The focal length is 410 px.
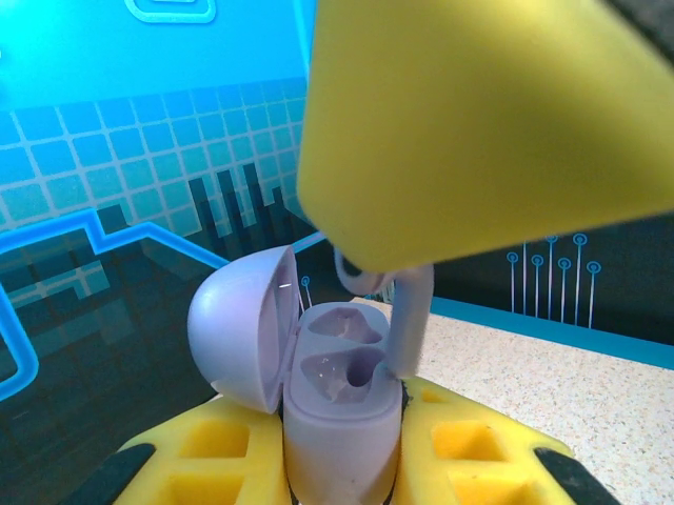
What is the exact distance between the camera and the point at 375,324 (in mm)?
86

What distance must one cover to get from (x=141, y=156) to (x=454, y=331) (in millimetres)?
495

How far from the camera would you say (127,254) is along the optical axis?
475 mm

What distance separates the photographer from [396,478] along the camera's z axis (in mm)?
63

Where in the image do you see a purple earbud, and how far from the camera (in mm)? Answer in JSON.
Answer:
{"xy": [409, 316], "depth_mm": 60}

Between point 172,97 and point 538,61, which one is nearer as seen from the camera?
point 538,61

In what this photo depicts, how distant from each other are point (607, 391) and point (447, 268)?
0.312 meters

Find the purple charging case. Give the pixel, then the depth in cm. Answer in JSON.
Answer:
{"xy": [337, 421], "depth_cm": 5.9}

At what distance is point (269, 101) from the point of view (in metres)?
0.598

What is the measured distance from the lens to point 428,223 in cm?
4.0

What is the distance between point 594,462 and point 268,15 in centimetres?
66.6

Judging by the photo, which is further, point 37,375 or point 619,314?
point 619,314

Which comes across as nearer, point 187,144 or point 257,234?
point 187,144

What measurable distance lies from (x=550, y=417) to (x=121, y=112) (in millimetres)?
582

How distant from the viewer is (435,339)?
0.619 m

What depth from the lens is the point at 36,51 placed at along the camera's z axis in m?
0.394

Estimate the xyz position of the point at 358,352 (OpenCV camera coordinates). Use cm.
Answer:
(0.4, 1.8, 7.3)

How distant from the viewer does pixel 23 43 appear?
1.266 ft

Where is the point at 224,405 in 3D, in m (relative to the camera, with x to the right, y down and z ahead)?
(-0.019, 0.027, 0.070)
